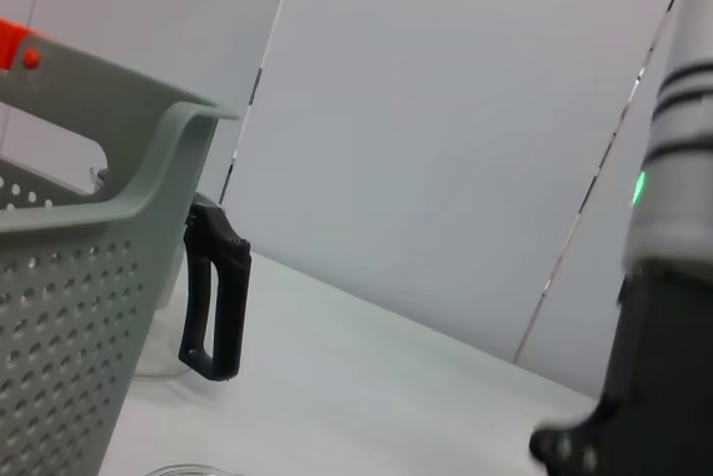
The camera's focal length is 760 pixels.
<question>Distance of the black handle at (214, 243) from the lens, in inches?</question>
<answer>18.5</answer>
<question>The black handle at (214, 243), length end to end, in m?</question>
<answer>0.110</answer>
